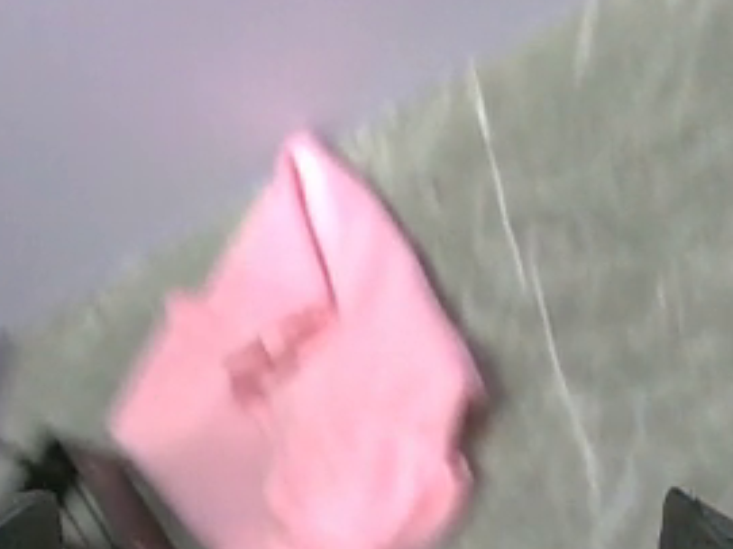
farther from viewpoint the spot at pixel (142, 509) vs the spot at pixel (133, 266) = spot at pixel (133, 266)
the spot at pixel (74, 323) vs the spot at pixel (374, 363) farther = spot at pixel (74, 323)
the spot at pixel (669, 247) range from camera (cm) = 52.5
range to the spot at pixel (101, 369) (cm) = 85.5
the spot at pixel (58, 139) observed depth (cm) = 79.3
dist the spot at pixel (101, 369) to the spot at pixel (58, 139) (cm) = 18.5
